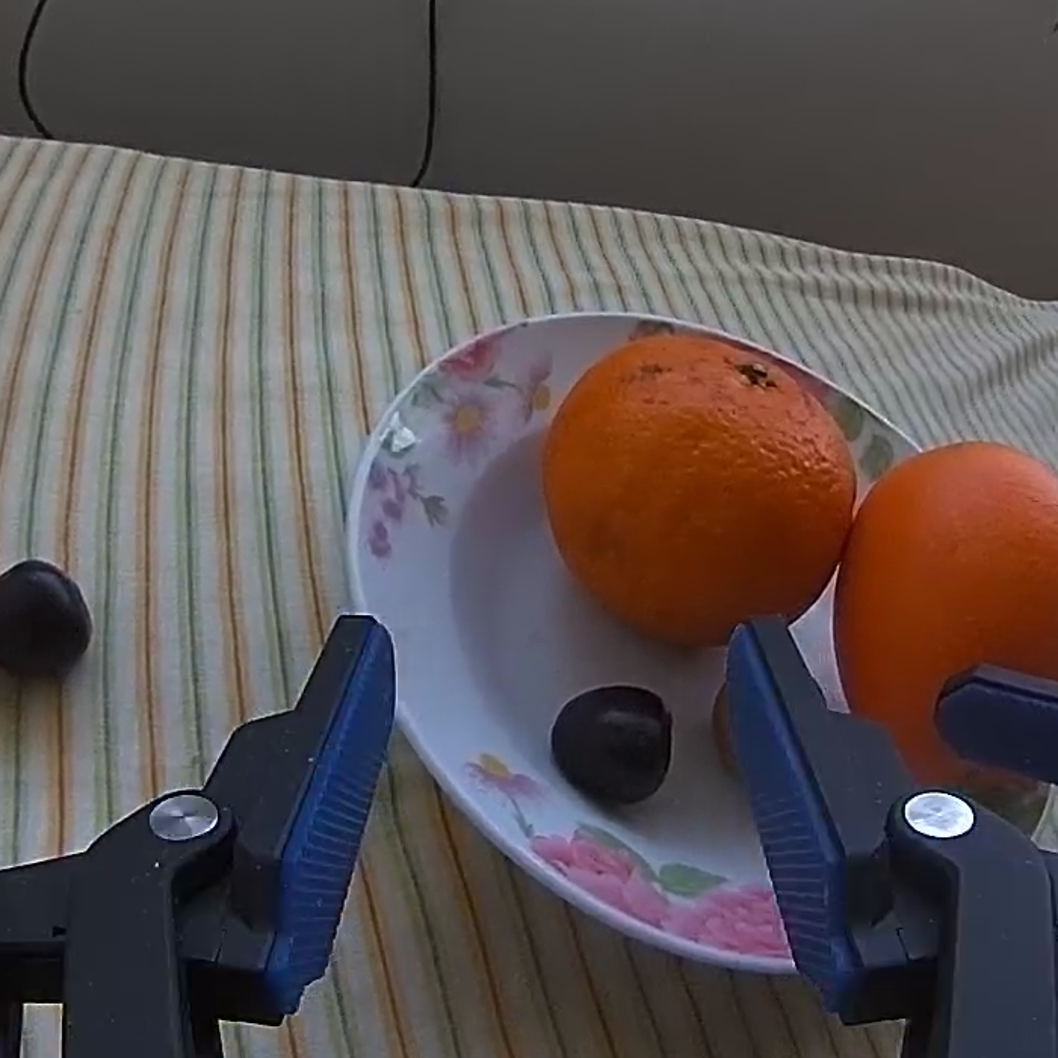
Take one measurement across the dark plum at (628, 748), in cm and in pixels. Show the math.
Actual size ≈ 2.4 cm
Edge pixels: (550, 748), (673, 748)
Size in pixels = 673 - 550 = 123 px
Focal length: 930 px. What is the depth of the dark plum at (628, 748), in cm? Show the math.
Distance = focal length * actual size / size in pixels = 930 * 2.4 / 123 = 18.1 cm
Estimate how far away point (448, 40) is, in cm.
49.2
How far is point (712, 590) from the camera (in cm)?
18.7
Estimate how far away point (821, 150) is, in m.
0.598
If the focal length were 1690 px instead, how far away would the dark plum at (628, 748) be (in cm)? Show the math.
Distance = focal length * actual size / size in pixels = 1690 * 2.4 / 123 = 33.0 cm
